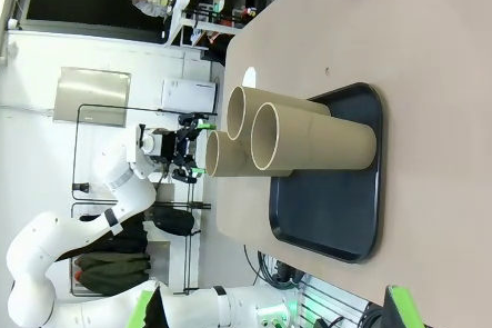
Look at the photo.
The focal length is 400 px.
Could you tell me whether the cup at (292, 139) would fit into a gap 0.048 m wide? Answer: no
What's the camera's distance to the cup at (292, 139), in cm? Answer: Roughly 47.9 cm from the viewpoint.
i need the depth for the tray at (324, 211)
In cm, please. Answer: The tray at (324, 211) sits about 65.8 cm away.
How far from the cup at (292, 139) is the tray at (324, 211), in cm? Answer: roughly 21.5 cm
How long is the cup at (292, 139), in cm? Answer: around 17.1 cm
